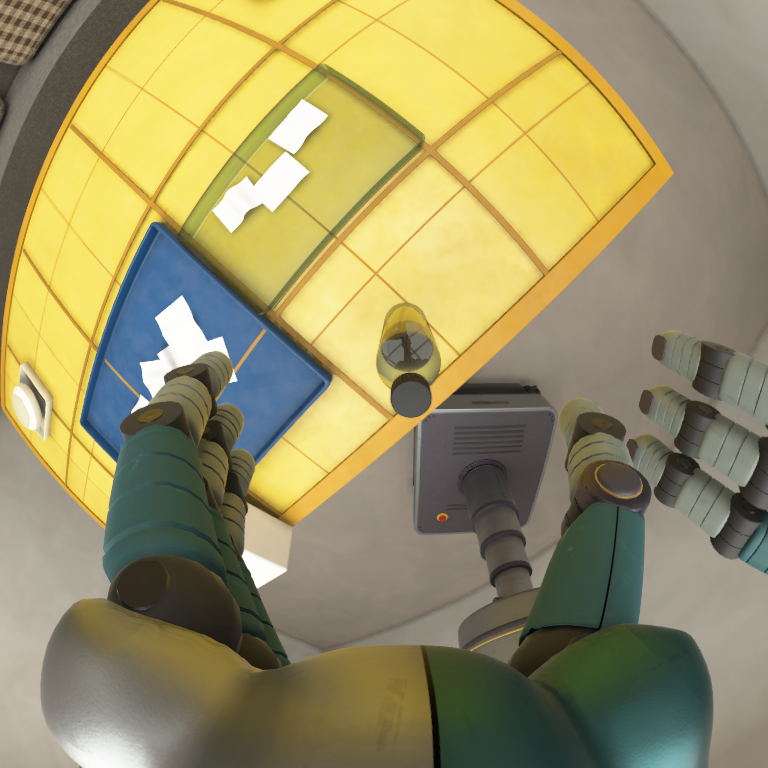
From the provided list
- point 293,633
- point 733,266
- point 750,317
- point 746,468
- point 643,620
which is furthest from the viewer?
point 293,633

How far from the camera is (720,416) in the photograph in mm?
114

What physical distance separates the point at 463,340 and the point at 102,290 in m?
0.778

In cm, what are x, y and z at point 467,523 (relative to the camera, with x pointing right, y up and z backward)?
(36.3, -60.6, -132.1)

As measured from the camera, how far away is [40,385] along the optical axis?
62.3cm

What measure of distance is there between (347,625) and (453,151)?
9.952ft

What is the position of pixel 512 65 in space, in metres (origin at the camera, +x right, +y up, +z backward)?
(0.221, 0.548, -0.348)

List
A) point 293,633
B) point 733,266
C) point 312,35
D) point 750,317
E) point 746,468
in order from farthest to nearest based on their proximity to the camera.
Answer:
point 293,633, point 750,317, point 733,266, point 312,35, point 746,468

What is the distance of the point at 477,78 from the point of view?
1.206ft

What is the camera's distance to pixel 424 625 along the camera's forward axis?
6.642 feet

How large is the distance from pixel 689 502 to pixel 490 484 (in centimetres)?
101.3

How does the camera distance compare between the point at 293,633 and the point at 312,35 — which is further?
the point at 293,633

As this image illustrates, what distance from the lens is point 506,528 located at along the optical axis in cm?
89.0

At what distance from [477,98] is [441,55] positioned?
0.346ft

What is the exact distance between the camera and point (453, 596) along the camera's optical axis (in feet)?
6.563

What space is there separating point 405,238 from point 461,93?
11.10 inches

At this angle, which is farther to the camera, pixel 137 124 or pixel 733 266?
pixel 733 266

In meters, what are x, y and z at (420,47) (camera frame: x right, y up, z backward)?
(0.062, 0.567, -0.348)

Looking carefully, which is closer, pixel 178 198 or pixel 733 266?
pixel 178 198

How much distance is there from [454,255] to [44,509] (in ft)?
10.521

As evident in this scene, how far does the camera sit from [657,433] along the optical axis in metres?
1.431

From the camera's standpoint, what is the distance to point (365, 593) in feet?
6.603

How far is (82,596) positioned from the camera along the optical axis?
1.329 m
